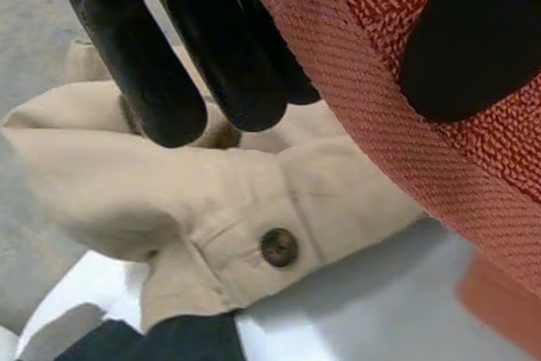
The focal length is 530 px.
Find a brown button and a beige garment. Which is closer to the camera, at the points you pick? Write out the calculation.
Brown button: at (278, 245), depth ≈ 23.8 cm
Beige garment: at (189, 211), depth ≈ 26.2 cm
Depths: 23.8 < 26.2
Closer to the camera: brown button
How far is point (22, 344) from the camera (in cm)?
53.9
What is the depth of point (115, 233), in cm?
32.9
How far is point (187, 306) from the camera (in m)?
0.301
